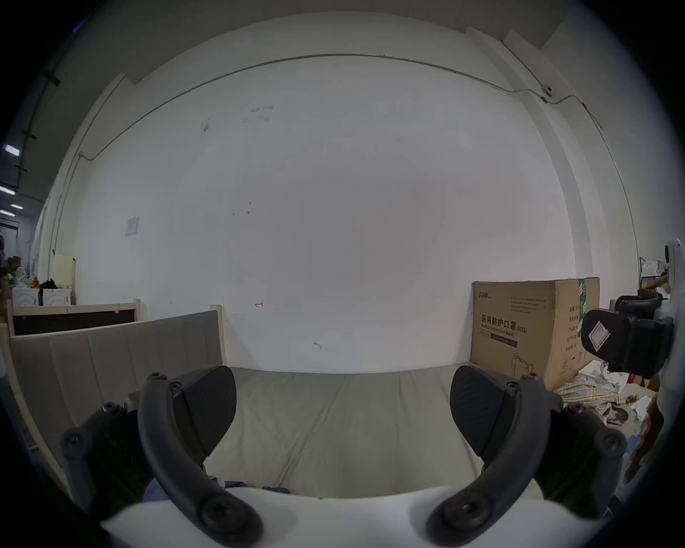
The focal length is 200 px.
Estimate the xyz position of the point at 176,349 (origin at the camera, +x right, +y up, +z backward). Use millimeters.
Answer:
(-718, -323, -642)

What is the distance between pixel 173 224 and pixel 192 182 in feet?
1.100

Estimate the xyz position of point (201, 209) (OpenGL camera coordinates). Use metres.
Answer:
(-0.948, 0.438, -1.101)

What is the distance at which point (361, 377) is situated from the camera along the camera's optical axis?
3.184ft

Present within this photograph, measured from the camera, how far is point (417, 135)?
3.631 feet

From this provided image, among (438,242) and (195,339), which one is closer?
(195,339)

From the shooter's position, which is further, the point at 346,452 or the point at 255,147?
the point at 255,147

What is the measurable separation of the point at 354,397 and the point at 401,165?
50.69 inches

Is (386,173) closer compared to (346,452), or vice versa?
(346,452)

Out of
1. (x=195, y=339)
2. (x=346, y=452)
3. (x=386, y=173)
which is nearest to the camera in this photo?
(x=346, y=452)

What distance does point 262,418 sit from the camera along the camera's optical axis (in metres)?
0.581

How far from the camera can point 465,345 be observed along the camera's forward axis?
1.051m

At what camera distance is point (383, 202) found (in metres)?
1.096

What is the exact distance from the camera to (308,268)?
1081mm

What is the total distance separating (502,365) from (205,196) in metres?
2.002

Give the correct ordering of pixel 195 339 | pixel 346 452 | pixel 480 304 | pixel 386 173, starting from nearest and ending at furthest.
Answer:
pixel 346 452, pixel 195 339, pixel 480 304, pixel 386 173

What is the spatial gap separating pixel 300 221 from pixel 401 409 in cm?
103.6

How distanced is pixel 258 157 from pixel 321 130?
450 mm

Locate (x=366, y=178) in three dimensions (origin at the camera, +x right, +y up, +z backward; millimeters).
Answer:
(141, 570, -1103)

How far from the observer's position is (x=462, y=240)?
42.55 inches

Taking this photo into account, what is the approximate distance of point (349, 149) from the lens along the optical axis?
1.112 m

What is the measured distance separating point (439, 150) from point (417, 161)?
20.9 centimetres

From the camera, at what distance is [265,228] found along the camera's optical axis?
3.582 feet
